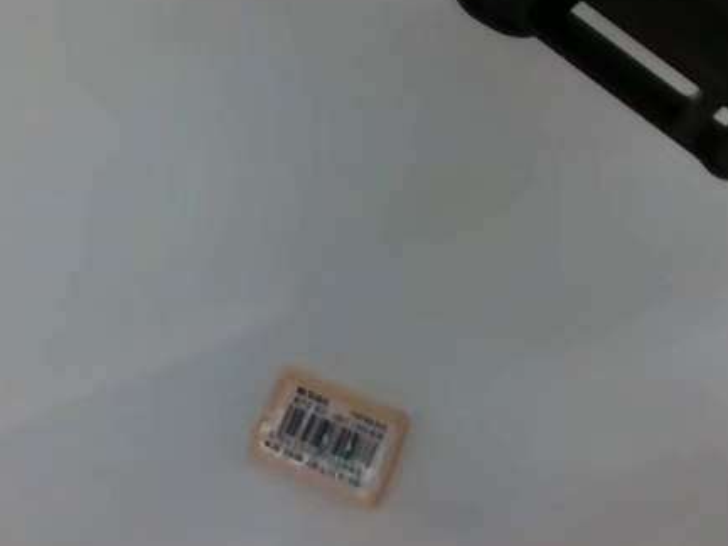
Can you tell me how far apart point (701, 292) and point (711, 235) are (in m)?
0.015

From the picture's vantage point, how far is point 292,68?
272 mm

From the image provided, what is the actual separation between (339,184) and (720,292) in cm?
9.7

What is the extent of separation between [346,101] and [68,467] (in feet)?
0.376

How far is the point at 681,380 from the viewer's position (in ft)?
0.790

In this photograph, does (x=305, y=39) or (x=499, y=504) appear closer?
(x=499, y=504)

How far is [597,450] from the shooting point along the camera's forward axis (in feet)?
0.777

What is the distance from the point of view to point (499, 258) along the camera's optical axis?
252 mm

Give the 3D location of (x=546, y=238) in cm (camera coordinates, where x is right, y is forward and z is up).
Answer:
(4.5, 25.3, 0.9)

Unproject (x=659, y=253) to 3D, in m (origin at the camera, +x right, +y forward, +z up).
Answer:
(0.072, 0.251, 0.005)

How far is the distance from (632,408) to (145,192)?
13.2 centimetres

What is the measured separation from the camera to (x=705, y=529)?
0.756ft

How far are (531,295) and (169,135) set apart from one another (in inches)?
4.04

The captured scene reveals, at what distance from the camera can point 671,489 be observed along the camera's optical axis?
9.18 inches

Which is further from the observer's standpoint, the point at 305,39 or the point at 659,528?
the point at 305,39

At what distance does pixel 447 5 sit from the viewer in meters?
0.275

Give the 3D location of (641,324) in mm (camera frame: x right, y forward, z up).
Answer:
(66, 246, -12)

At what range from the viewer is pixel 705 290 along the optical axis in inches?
9.74

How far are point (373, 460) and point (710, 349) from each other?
0.277ft

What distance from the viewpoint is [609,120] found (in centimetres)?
26.3
